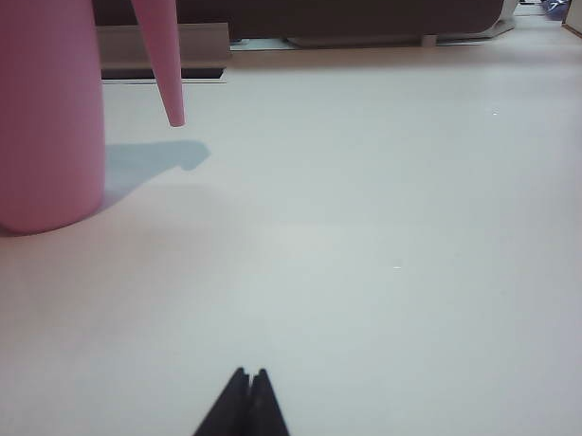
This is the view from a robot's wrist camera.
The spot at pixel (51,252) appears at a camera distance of 12.9 inches.
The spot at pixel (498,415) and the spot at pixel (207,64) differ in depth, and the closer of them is the spot at pixel (498,415).
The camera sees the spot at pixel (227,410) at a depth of 3.2 inches.
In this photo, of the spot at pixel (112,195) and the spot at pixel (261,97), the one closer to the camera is the spot at pixel (112,195).
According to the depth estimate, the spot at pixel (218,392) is 9.0 inches from the camera.
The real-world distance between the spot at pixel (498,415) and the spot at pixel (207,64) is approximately 25.0 inches.
